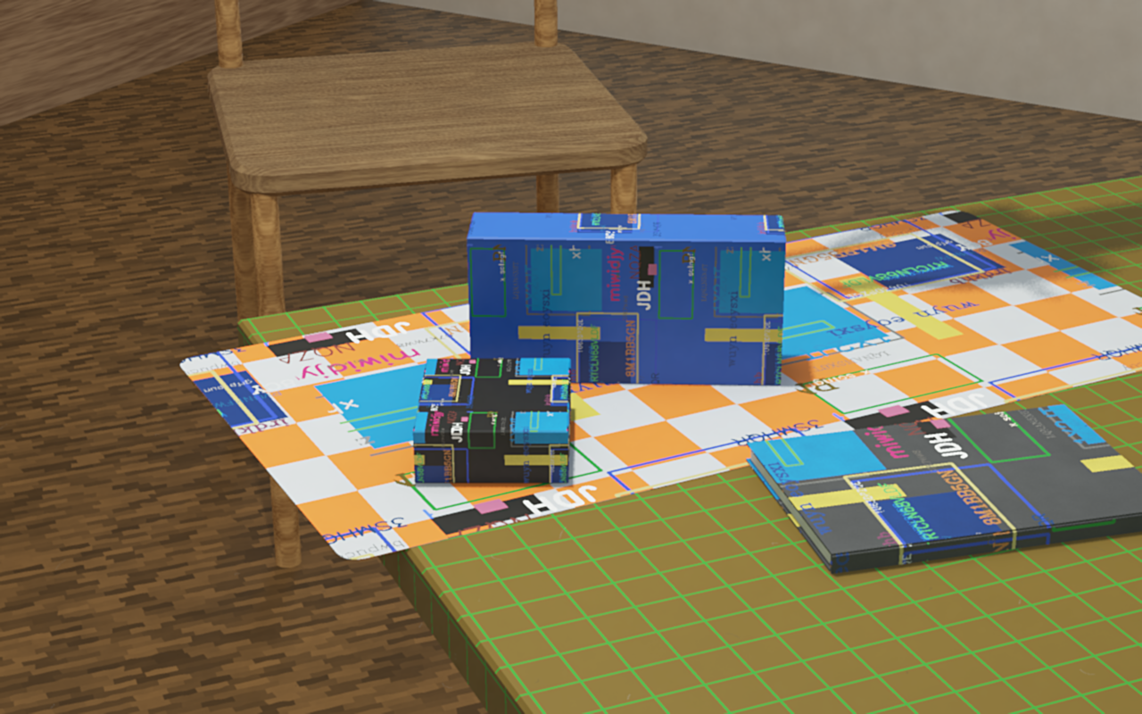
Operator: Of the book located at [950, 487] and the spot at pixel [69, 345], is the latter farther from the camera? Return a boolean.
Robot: true
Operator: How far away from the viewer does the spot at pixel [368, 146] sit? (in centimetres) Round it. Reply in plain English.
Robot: Somewhere near 219 centimeters.
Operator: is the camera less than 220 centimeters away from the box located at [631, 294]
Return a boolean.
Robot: true
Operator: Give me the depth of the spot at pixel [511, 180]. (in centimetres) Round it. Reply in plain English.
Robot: I'd say 351 centimeters.
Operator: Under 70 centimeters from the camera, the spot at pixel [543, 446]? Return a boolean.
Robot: false
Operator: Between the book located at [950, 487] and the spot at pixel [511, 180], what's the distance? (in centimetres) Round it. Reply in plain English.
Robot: That's roughly 253 centimeters.
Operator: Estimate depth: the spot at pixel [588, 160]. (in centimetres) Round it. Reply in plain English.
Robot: I'd estimate 220 centimeters.
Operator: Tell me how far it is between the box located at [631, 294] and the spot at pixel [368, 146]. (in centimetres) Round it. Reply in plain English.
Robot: roughly 111 centimeters
